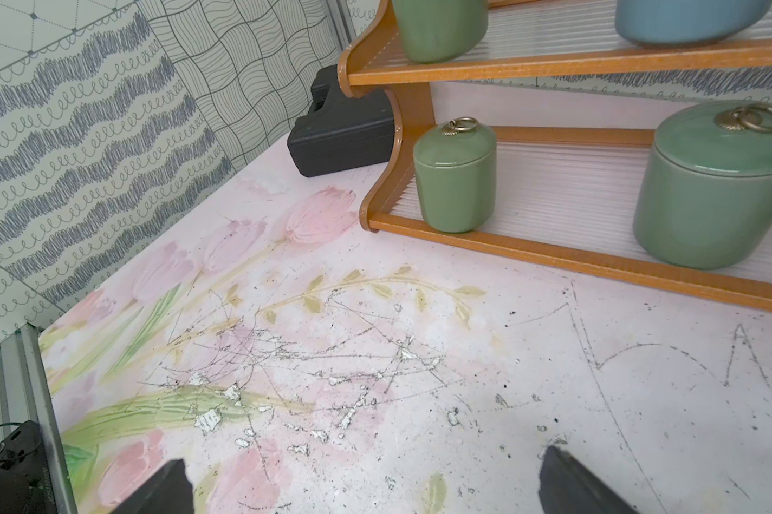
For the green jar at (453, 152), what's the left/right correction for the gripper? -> 7.5 cm to the right.
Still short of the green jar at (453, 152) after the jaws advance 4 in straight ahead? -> Yes.
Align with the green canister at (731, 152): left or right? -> Right.
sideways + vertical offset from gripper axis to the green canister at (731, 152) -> 22.4 cm to the right; 4.7 cm up.
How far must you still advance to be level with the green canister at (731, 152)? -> 16.8 cm.
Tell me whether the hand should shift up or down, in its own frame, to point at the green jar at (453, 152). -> Up.
